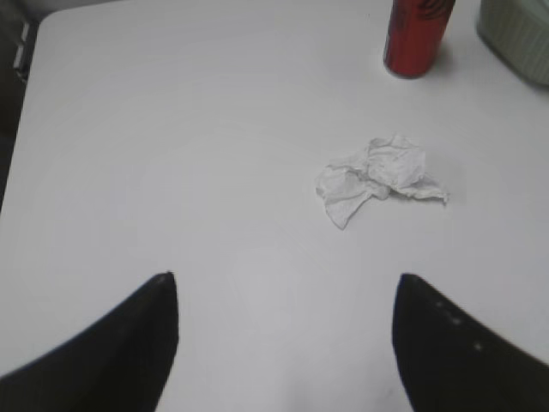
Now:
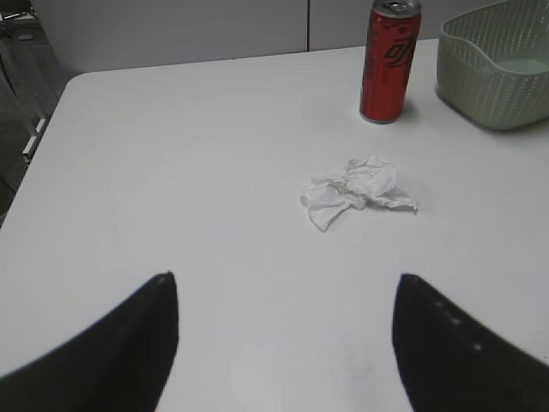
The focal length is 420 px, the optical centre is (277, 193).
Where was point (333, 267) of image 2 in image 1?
[352, 276]
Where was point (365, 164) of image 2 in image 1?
[390, 144]
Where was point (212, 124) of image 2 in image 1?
[211, 84]
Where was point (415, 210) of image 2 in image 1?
[445, 203]
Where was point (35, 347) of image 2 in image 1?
hidden
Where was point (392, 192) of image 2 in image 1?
[420, 182]
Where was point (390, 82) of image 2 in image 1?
[424, 36]
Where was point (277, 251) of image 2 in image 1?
[292, 257]
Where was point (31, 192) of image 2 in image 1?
[23, 183]
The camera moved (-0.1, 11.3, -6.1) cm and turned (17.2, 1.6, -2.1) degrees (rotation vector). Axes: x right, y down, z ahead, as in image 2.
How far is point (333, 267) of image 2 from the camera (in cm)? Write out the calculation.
Match in image 1: (352, 276)
Lens distortion: small
With the camera's turn undone = (352, 276) rotated by (-17.2, -1.6, 2.1) degrees = (342, 422)
Shift in y = 422 − 267 = 155 px
Pixels from centre = 422 − 193 = 229 px
Depth = (focal length × move down − pixels from centre × move ahead) / shift = (420 × 11.3 − 229 × (-6.1)) / 155 = (4746 − (-1396.9)) / 155 = 6142.9 / 155 = 39.6 cm
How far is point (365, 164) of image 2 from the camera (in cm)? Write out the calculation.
Match in image 1: (390, 144)
Lens distortion: small
With the camera's turn undone = (390, 144) rotated by (-17.2, -1.6, 2.1) degrees = (378, 275)
Shift in y = 275 − 164 = 111 px
Pixels from centre = 275 − 193 = 82 px
Depth = (focal length × move down − pixels from centre × move ahead) / shift = (420 × 11.3 − 82 × (-6.1)) / 111 = (4746 − (-500.2)) / 111 = 5246.2 / 111 = 47.3 cm
